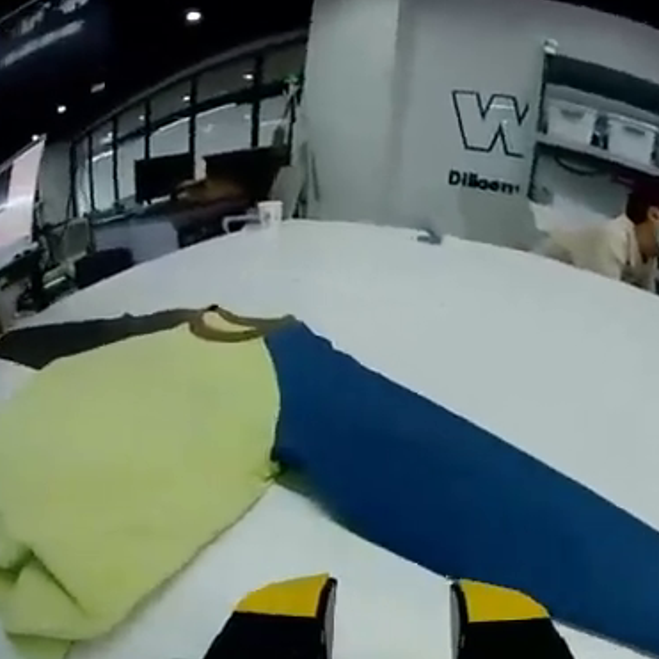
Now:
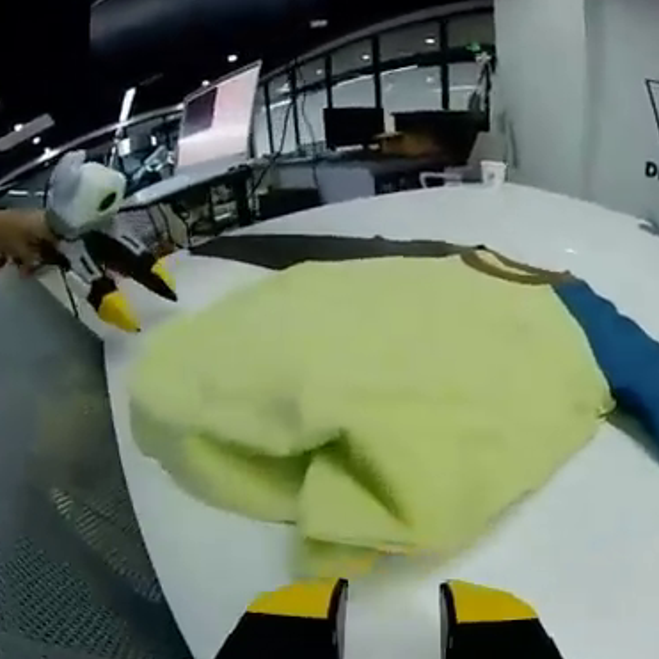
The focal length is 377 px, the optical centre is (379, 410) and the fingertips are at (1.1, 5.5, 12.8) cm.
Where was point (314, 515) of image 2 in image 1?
[16, 616]
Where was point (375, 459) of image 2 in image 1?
[50, 564]
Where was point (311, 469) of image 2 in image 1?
[22, 575]
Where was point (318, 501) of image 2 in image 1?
[21, 603]
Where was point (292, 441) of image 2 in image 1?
[3, 553]
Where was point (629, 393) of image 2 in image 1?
[291, 451]
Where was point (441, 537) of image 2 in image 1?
[92, 629]
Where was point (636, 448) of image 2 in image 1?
[309, 506]
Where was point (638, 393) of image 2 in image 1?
[299, 449]
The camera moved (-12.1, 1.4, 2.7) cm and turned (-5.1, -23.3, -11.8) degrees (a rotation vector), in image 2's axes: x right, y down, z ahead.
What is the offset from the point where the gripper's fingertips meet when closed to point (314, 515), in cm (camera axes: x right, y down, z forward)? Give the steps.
In image 1: (16, 616)
Lens distortion: too large to triangulate
Depth ≈ 16.3 cm
Right of the camera ≈ -2.9 cm
Down from the camera ≈ 4.8 cm
From the fingertips = (right, down, depth) − fingertips = (-2.9, 4.8, 16.3) − (1.1, 5.5, 12.8) = (-4.0, -0.7, 3.5) cm
Would closing now pinch that exact spot? no
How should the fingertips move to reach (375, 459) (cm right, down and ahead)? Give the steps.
In image 1: (50, 564)
Lens distortion: too large to triangulate
Depth ≈ 17.7 cm
Right of the camera = (x − centre x) × depth / focal length = (375 − 379) × 17.7 / 377 = -0.2 cm
Down from the camera = (y − centre y) × depth / focal length = (459 − 410) × 17.7 / 377 = 2.3 cm
From the fingertips = (right, down, depth) − fingertips = (-0.2, 2.3, 17.7) − (1.1, 5.5, 12.8) = (-1.3, -3.2, 4.9) cm
Would closing now pinch that exact spot? no
